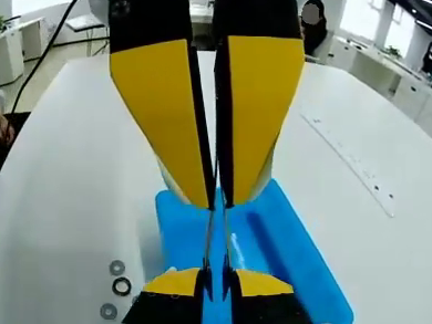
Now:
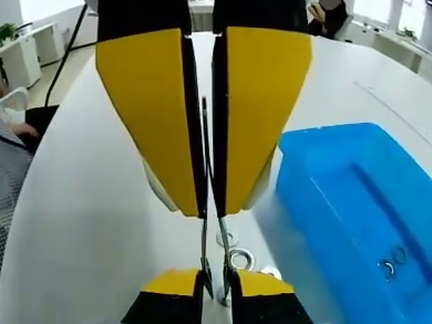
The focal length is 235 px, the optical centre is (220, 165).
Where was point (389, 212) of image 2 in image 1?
[274, 266]
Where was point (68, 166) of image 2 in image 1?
[19, 195]
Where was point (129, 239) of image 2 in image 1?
[53, 262]
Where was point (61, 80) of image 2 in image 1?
[42, 77]
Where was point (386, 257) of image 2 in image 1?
hidden
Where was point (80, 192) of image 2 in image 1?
[25, 220]
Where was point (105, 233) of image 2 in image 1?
[39, 256]
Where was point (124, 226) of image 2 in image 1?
[51, 251]
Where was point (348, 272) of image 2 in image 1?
hidden
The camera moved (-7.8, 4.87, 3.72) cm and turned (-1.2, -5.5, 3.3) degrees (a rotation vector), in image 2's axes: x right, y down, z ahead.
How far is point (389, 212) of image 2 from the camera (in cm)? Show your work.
In image 1: (274, 266)
Lens distortion: too large to triangulate
Estimated depth ≈ 17.7 cm
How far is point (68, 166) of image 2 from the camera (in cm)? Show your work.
In image 1: (19, 195)
Lens distortion: too large to triangulate
Estimated depth ≈ 21.1 cm
